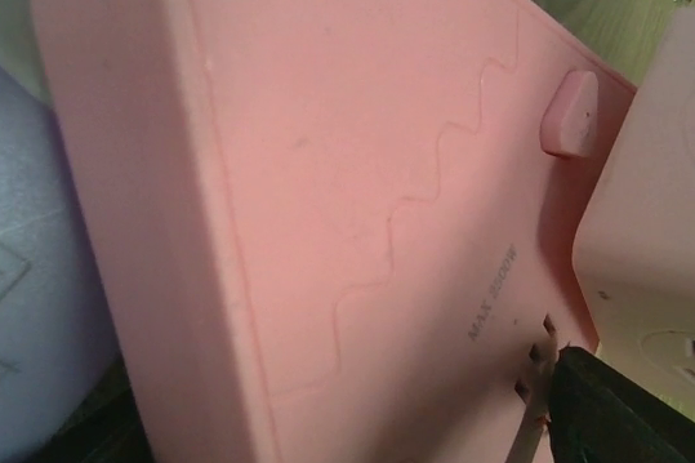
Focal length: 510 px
Operator here: in the gripper camera, should I jog up or down to aim at the socket at (680, 253)?
Options: down | up
up
fingers to the pink power block how far
Options: 13.6 centimeters | 9.3 centimeters | 6.4 centimeters | 19.9 centimeters
6.4 centimeters
Looking at this frame, should the TCP go left to align with the socket at (680, 253)?
Options: Yes | No
No
